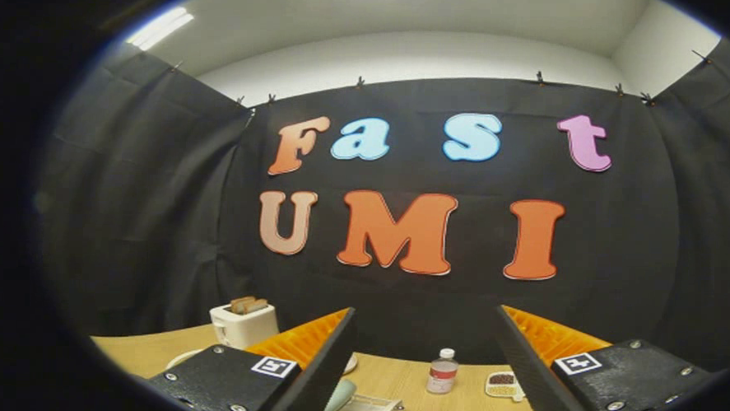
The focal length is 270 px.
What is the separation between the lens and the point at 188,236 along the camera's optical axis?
3.121 ft

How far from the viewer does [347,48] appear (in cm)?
134.6

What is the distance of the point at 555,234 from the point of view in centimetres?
61.2

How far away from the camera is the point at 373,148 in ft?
2.883

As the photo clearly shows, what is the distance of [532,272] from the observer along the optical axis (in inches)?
24.35

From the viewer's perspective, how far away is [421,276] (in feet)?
2.417

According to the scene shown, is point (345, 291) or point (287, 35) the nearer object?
point (345, 291)

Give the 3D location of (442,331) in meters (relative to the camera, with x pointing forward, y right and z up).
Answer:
(0.683, 0.210, -0.422)

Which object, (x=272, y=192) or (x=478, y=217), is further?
(x=272, y=192)

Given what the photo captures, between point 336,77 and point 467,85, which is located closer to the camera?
point 467,85

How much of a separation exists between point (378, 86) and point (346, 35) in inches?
40.70

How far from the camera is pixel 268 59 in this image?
156.4 centimetres

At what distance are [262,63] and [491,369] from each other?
2.258 m

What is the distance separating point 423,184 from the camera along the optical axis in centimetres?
78.6

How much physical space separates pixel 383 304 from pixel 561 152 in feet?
2.510

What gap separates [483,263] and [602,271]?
0.380 metres

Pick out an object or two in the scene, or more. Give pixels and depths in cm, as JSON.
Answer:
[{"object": "little divided dish", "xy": [504, 385], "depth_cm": 45.1}, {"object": "small red-labelled bottle", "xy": [442, 372], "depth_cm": 48.2}, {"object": "pale wooden table", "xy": [411, 389], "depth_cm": 53.2}, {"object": "white toaster", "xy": [239, 323], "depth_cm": 62.4}]

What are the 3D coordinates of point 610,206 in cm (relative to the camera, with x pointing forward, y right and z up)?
(55.3, 71.4, 0.9)
